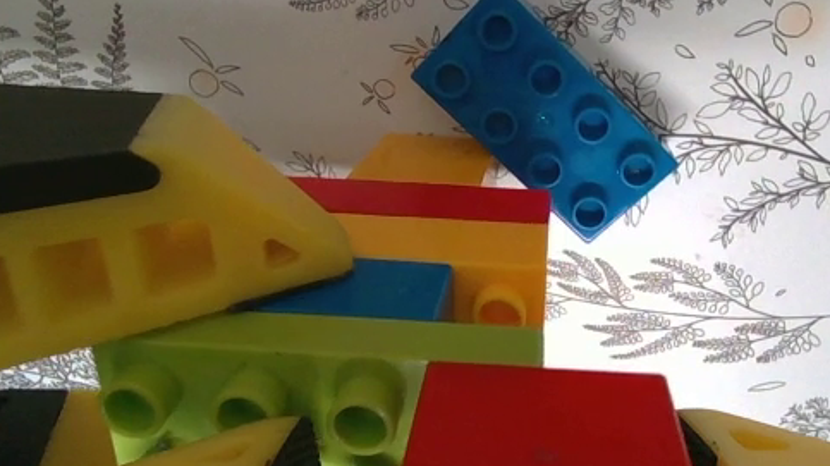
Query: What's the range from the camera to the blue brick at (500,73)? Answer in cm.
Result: 16.2 cm
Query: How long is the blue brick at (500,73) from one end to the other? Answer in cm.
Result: 6.2 cm
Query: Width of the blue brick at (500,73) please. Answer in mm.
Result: 31 mm
